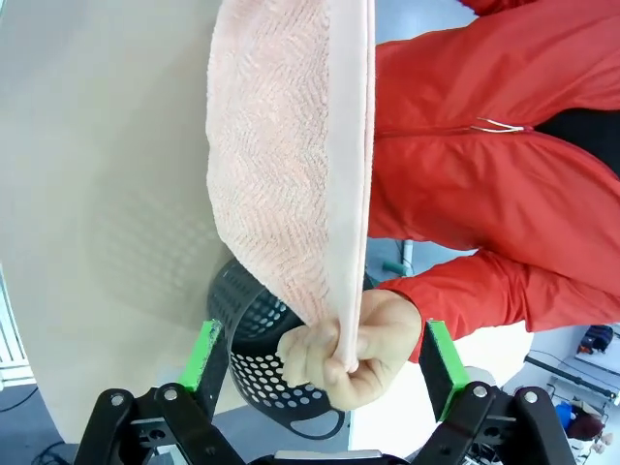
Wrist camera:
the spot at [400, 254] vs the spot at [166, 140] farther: The spot at [400, 254]
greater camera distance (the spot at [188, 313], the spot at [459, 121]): The spot at [188, 313]
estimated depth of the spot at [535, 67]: 33 centimetres
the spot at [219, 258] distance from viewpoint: 58 centimetres
